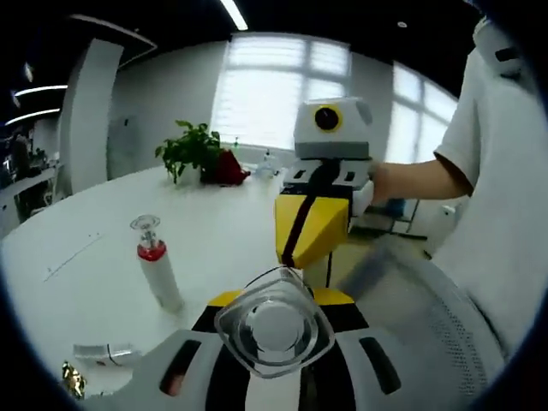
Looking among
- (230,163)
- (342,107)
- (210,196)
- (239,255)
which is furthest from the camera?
(230,163)

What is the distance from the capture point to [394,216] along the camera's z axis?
2172 mm

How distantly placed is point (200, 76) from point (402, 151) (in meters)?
3.160

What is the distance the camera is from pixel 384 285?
18.7 cm

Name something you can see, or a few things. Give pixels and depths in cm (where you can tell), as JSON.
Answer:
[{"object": "red collar", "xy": [152, 253], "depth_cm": 19.1}, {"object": "white table", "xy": [223, 235], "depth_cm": 50.5}, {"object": "silver tube", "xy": [104, 351]}, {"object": "potted plant", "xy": [198, 152], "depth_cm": 82.0}, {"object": "clear cap", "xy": [274, 331]}, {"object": "white shirt", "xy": [497, 197]}]

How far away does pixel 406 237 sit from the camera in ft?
7.837

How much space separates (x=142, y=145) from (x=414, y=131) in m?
4.385

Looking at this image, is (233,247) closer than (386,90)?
Yes

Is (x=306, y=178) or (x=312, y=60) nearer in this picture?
(x=306, y=178)

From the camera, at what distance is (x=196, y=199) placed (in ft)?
2.408

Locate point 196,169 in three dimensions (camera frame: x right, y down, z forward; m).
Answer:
(-0.438, -0.192, 0.896)

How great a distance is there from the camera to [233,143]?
2.351 metres

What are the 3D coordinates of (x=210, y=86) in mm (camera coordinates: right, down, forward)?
(-966, -1704, 2053)

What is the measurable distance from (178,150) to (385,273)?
0.955 metres

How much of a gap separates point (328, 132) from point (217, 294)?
0.320 meters

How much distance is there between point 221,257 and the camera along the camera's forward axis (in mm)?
410

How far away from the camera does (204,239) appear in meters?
0.466

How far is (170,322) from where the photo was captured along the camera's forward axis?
0.699ft
